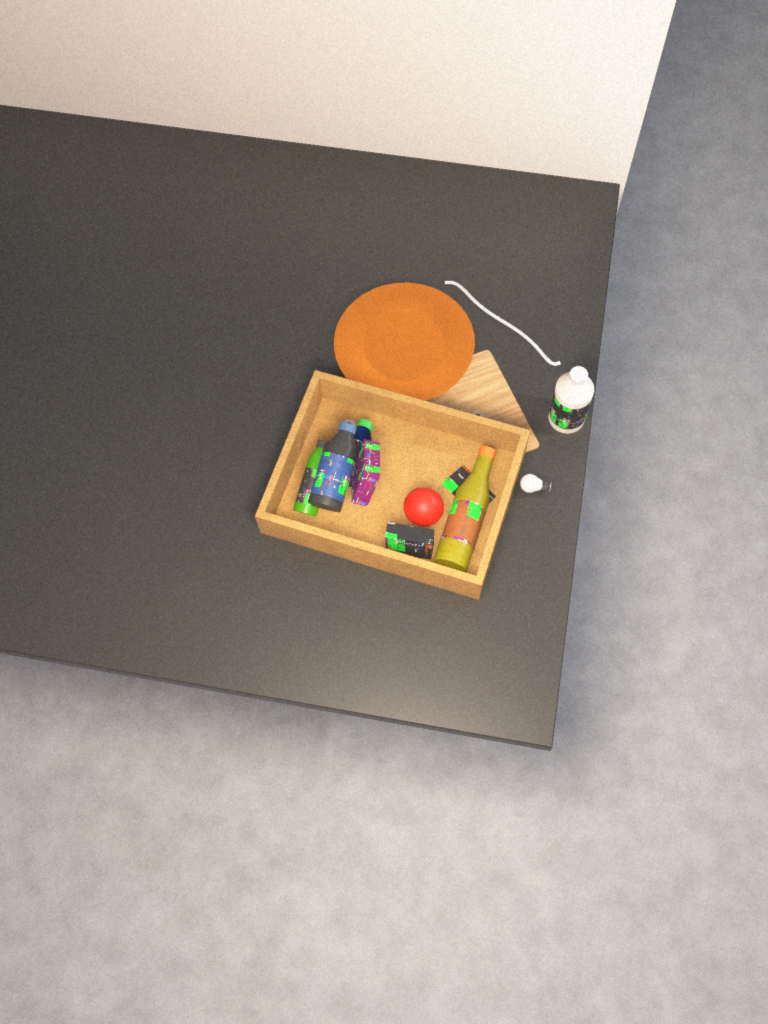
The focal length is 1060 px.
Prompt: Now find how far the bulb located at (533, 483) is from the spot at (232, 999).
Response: About 131 cm, straight-line.

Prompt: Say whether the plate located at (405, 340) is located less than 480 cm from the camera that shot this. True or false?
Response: True.

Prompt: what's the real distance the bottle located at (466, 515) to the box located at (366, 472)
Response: ~19 cm

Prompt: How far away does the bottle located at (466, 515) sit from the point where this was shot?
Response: Estimated at 179 cm.

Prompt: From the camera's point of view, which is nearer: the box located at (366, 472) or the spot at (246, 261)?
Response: The nearer one is the box located at (366, 472).

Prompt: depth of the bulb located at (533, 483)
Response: Around 185 cm.

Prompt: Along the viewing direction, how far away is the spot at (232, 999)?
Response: Maybe 226 cm.

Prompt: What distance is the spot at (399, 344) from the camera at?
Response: That's 200 cm.

